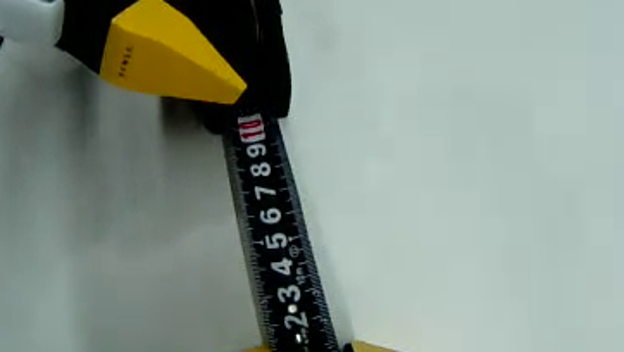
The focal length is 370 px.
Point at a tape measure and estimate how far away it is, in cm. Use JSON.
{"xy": [293, 313], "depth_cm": 11.4}
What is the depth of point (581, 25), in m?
0.18
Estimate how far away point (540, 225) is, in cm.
13.8
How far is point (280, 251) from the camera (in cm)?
12.3
